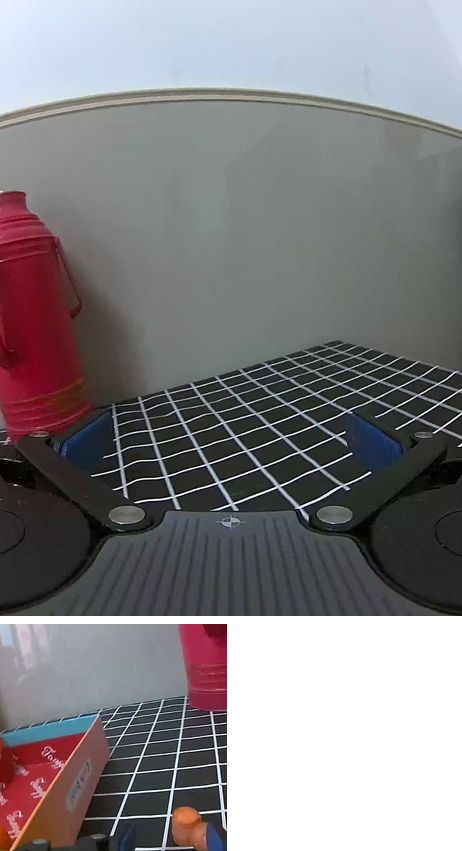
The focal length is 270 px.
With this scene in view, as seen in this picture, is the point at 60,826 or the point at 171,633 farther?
the point at 171,633

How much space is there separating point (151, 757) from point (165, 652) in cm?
29.1

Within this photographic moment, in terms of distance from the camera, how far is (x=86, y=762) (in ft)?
0.86

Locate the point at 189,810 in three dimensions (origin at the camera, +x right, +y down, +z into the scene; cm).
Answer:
(5.2, 5.1, 17.6)

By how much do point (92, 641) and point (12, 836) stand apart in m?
0.44

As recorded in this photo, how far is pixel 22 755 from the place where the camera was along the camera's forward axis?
0.38 m

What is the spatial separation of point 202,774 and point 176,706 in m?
0.24

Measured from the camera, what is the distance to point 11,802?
0.30m

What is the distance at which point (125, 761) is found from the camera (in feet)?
1.06

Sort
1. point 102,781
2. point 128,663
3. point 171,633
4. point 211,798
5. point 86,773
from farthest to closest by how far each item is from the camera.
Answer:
point 128,663 > point 171,633 > point 102,781 > point 86,773 > point 211,798

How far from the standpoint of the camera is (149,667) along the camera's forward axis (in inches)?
21.31

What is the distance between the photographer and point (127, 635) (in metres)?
0.53

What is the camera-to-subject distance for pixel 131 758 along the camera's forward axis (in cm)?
32.6

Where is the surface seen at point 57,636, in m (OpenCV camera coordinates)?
(-0.135, -0.229, 0.572)

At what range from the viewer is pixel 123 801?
0.811ft

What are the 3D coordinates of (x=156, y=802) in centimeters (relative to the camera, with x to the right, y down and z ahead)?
(3.7, 5.8, 23.1)

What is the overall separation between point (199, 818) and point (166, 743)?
0.572ft

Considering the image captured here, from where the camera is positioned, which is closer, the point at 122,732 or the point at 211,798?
the point at 211,798

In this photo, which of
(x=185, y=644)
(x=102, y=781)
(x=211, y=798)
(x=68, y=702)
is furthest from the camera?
(x=68, y=702)

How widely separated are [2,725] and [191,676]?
1.721ft

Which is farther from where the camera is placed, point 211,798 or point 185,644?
point 185,644

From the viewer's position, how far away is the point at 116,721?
1.551ft

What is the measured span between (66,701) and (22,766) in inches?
10.71
